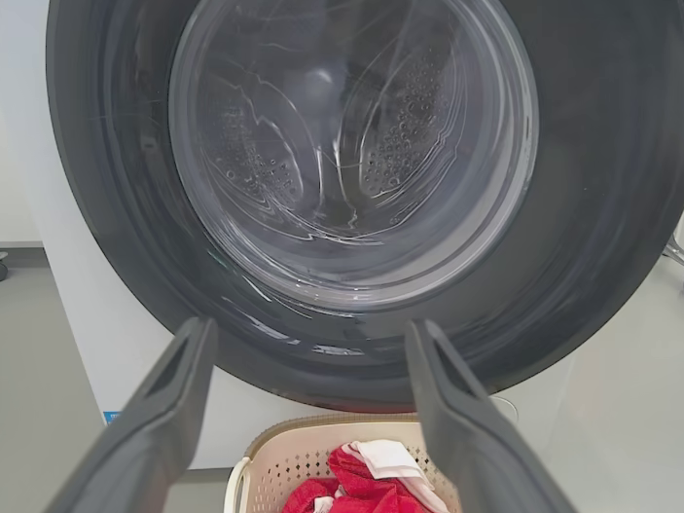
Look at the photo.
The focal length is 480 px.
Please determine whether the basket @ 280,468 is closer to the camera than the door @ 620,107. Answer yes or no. no
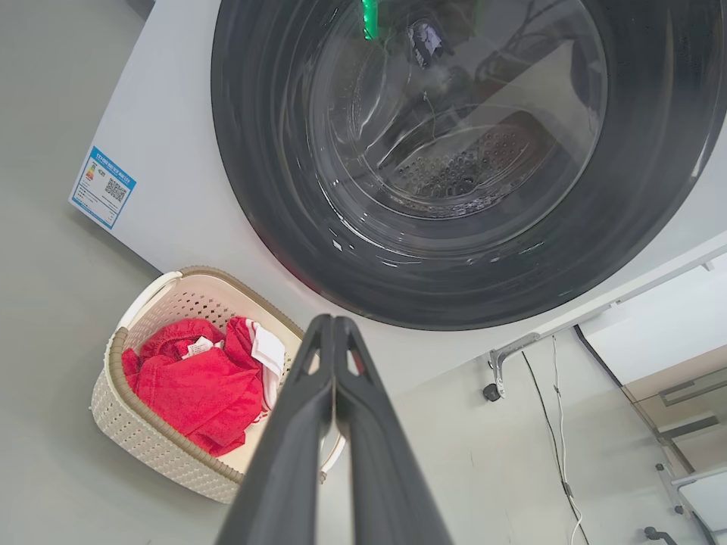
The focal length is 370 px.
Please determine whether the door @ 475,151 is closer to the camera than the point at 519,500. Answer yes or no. yes
